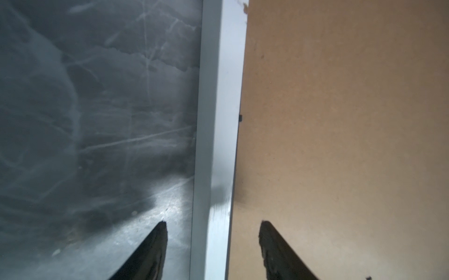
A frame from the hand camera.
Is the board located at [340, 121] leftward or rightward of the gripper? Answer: right
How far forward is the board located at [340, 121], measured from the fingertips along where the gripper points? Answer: 4.3 centimetres
